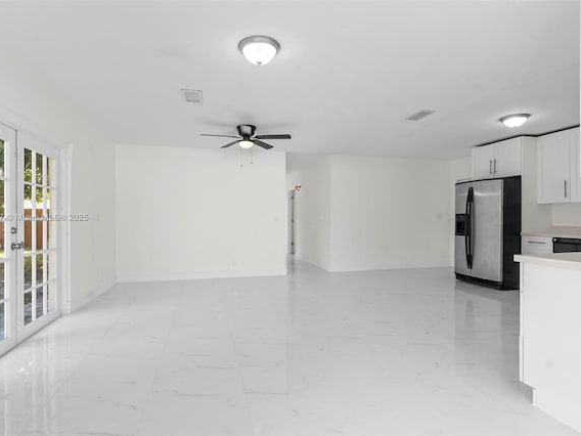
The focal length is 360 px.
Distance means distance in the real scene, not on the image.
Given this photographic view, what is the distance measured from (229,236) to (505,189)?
15.1 feet

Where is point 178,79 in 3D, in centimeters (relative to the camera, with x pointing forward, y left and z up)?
(327, 104, 128)

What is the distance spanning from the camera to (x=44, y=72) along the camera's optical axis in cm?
309

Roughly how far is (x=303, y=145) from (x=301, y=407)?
4801 millimetres

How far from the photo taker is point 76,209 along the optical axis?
427cm

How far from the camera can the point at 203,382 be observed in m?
2.40

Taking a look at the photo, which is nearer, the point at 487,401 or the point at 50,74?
the point at 487,401

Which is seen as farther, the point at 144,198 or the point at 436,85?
the point at 144,198

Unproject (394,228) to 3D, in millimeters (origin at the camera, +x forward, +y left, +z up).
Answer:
(7571, -2191, -227)

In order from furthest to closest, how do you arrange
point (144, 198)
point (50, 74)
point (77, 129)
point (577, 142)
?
point (144, 198) → point (577, 142) → point (77, 129) → point (50, 74)

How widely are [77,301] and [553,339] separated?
466cm

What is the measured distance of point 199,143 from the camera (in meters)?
6.00

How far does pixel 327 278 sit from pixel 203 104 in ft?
12.3

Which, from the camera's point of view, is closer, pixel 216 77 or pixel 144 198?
pixel 216 77

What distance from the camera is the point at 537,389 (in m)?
2.13

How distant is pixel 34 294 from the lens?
3464 mm

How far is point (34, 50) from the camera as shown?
2696 millimetres

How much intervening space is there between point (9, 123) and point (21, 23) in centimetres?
94

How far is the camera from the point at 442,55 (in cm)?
283

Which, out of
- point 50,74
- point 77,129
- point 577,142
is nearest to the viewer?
point 50,74

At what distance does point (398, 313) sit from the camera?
413 cm

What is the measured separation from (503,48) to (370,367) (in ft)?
8.52

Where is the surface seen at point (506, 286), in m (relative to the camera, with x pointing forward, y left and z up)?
(5.46, -3.28, -1.03)
